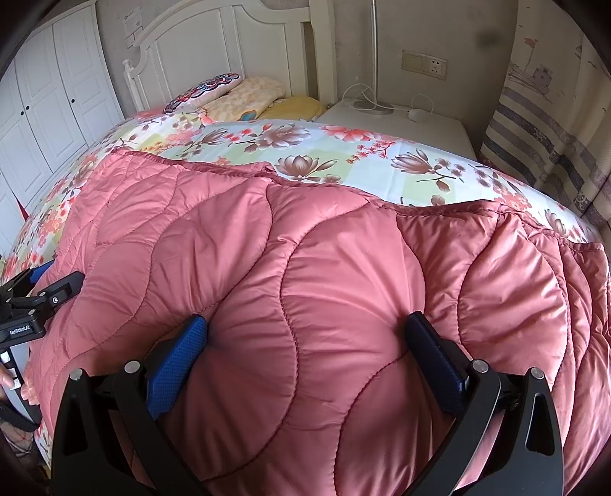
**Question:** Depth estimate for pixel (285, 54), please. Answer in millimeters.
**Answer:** Roughly 729mm from the viewpoint.

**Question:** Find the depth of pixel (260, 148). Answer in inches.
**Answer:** Somewhere near 11.1in.

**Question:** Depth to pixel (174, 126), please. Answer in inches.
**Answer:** Estimated at 14.3in.

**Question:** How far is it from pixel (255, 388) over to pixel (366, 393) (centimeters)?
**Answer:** roughly 4.4cm

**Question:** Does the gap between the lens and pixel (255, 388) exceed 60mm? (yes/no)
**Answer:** yes

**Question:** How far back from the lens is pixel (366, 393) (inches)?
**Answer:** Looks like 3.1in.

